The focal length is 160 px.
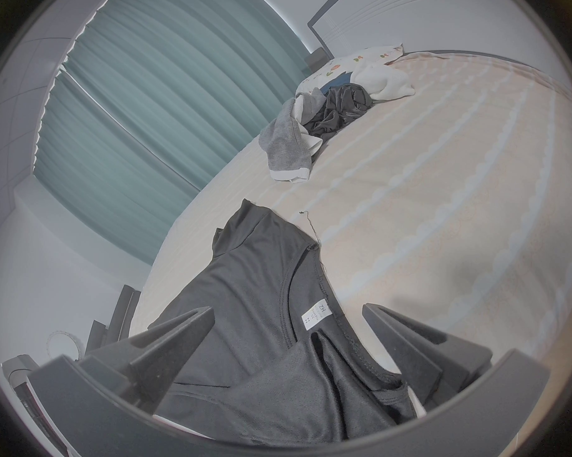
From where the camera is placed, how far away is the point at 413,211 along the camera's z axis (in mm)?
152

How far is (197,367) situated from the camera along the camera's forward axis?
204 millimetres

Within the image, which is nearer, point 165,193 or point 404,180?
point 404,180

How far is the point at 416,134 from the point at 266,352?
385 mm

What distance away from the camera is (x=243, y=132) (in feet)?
4.449

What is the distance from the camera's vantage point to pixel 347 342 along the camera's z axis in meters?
0.120

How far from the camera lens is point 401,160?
197 mm

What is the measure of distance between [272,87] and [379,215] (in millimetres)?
1603

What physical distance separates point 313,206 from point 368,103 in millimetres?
332

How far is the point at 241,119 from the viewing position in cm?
128.1

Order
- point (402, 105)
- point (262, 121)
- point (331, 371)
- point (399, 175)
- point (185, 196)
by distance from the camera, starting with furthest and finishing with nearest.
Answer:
point (185, 196) → point (262, 121) → point (402, 105) → point (399, 175) → point (331, 371)

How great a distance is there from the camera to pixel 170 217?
170.3 cm

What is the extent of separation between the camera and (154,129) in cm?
110.0

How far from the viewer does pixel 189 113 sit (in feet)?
3.678

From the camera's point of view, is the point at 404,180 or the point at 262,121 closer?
the point at 404,180

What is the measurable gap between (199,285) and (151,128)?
167.2 centimetres

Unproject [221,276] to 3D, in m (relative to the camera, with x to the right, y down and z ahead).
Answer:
(-0.131, 0.098, 0.310)

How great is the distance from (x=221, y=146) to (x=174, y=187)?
0.687 meters

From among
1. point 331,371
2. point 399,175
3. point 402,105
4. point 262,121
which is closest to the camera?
point 331,371

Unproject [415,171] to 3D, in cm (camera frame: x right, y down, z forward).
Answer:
(17.1, -7.5, 17.3)

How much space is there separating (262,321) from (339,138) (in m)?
0.390

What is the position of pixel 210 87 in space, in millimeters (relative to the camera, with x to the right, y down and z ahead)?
(-645, -1212, 1034)

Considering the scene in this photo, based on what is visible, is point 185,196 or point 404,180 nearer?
point 404,180
